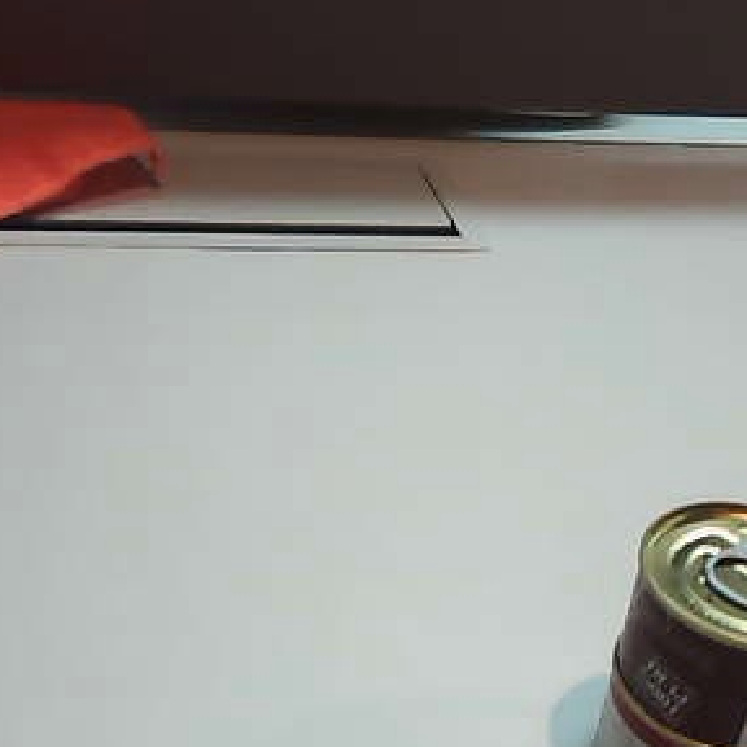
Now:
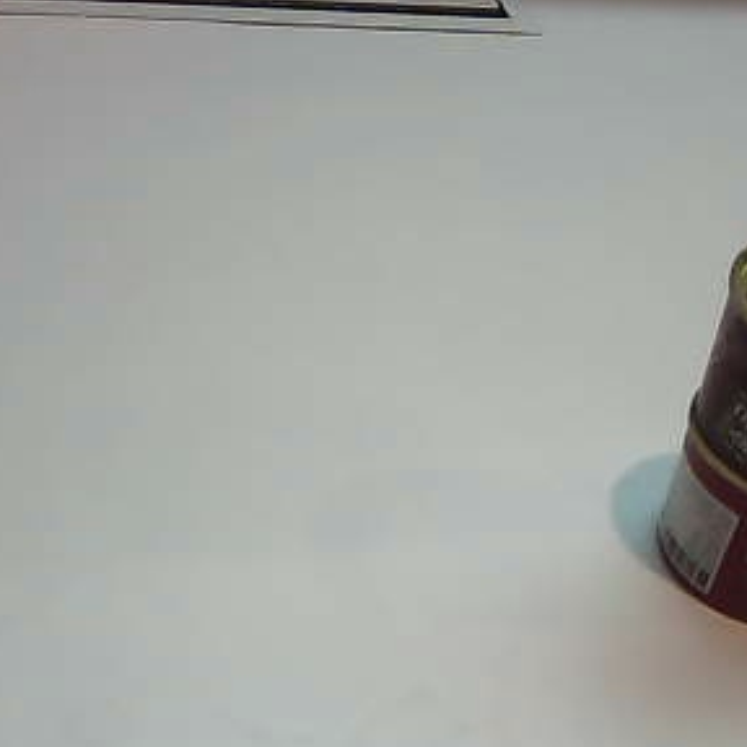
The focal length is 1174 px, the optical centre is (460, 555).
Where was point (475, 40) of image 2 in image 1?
[431, 258]
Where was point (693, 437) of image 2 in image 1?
[617, 680]
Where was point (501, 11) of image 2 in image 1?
[453, 229]
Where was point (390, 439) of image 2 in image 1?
[347, 669]
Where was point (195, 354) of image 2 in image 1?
[170, 589]
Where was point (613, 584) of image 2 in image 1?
out of view
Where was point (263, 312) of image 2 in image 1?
[232, 543]
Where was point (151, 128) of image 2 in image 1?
[132, 359]
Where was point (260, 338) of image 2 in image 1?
[229, 570]
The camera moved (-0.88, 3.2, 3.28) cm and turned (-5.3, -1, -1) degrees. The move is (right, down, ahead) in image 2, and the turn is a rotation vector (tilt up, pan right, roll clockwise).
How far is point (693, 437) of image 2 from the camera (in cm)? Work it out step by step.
Match in image 1: (617, 680)
Lens distortion: small
Without the rotation = (617, 680) rotated by (5.3, 1, 1) degrees = (636, 574)
Disparity in y = 574 - 437 = 137 px
Pixels from centre = 574 - 555 = 19 px
Depth = (focal length × move down - pixels from centre × move ahead) / disparity = (1174 × 3.2 - 19 × 3.28) / 137 = (3756.8 - 62.32) / 137 = 3694.48 / 137 = 27.0 cm
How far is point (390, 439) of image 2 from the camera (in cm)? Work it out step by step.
Match in image 1: (347, 669)
Lens distortion: small
Without the rotation = (347, 669) rotated by (5.3, 1, 1) degrees = (367, 558)
Disparity in y = 558 - 439 = 119 px
Pixels from centre = 558 - 555 = 3 px
Depth = (focal length × move down - pixels from centre × move ahead) / disparity = (1174 × 3.2 - 3 × 3.28) / 119 = (3756.8 - 9.84) / 119 = 3746.96 / 119 = 31.5 cm
